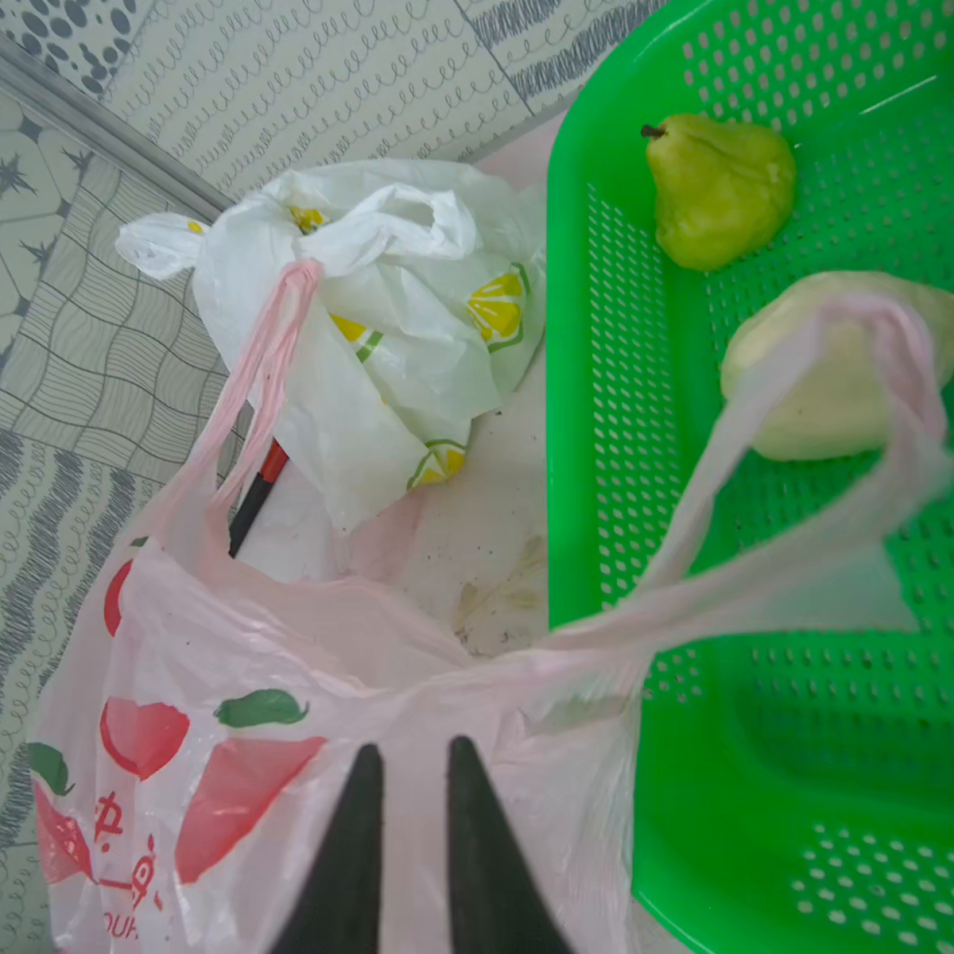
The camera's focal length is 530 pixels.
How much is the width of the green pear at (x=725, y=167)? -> 6.7 cm.
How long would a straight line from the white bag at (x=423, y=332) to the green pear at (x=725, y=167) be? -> 17.0 cm.
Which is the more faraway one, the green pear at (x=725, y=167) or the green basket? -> The green pear.
